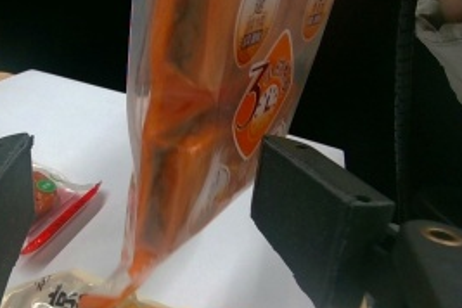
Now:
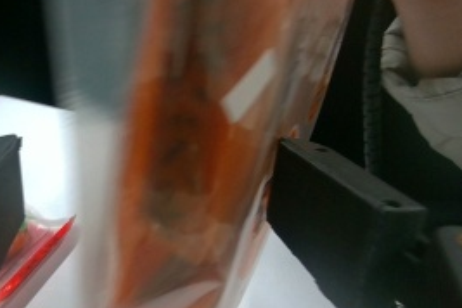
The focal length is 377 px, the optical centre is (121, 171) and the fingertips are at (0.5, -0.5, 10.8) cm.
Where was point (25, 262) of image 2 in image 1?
[53, 220]
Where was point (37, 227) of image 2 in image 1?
[65, 190]
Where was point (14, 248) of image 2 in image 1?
[44, 207]
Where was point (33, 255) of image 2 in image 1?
[61, 214]
